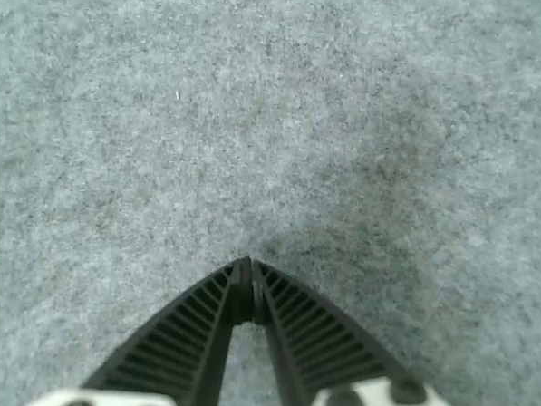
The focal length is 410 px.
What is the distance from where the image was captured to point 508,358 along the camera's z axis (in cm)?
14.8

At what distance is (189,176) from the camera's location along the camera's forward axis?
172 mm

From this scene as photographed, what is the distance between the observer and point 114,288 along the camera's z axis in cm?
15.9

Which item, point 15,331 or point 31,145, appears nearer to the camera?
point 15,331

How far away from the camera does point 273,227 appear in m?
0.164

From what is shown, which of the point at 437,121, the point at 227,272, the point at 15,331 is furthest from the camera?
the point at 437,121

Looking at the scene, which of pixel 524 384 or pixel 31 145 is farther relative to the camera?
pixel 31 145

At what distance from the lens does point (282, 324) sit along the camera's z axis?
0.101m

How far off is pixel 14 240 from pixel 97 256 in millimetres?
35

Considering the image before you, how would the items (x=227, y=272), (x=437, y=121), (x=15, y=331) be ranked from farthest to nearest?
(x=437, y=121)
(x=15, y=331)
(x=227, y=272)

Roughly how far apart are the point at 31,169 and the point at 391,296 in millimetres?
156

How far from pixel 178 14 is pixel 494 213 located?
0.167 meters

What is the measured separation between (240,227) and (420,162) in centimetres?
8.0

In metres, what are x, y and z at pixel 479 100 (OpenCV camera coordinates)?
(0.092, -0.045, 0.179)

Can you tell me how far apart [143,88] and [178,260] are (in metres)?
0.080

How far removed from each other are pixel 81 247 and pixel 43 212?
0.023 metres

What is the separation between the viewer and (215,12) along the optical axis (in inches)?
7.73

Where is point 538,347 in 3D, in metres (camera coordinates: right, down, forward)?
(0.098, 0.053, 0.148)

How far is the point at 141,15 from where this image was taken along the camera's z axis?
0.645 ft

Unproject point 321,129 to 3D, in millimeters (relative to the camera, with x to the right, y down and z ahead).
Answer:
(22, -32, 177)

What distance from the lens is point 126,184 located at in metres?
0.171

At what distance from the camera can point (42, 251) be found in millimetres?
164

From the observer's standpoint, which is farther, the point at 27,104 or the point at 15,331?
the point at 27,104
